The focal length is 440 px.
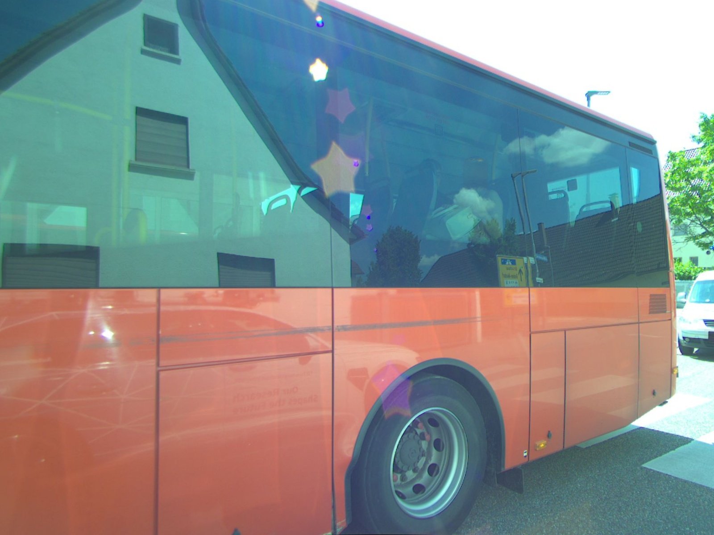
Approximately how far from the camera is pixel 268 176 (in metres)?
2.05

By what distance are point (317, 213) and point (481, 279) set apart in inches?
44.7

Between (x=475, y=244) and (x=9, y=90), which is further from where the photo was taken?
(x=475, y=244)

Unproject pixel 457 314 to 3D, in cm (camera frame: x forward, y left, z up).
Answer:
(258, -60, -27)

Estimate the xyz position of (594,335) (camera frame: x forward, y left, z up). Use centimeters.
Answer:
(336, -188, -51)

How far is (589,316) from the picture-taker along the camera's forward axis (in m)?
3.34

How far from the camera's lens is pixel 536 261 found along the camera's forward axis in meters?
3.06

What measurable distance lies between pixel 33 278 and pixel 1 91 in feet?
3.92

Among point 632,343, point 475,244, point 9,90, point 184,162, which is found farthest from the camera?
point 632,343

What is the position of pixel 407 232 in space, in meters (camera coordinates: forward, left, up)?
(2.66, -0.31, 0.21)

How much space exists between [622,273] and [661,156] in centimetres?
176

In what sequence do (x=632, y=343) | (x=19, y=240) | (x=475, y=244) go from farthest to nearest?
1. (x=632, y=343)
2. (x=475, y=244)
3. (x=19, y=240)

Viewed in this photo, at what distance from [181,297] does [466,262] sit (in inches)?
63.2

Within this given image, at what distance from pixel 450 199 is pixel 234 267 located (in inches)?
73.5

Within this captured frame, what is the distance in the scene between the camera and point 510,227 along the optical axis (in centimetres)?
289

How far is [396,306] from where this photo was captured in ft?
7.72

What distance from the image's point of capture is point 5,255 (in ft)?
4.81

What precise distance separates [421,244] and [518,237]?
0.91m

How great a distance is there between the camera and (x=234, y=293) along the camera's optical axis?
72.1 inches

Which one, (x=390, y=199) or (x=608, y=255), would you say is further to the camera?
(x=608, y=255)

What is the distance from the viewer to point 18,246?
1.51 m

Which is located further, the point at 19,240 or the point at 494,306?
the point at 494,306

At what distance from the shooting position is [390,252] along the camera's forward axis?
2.33 meters
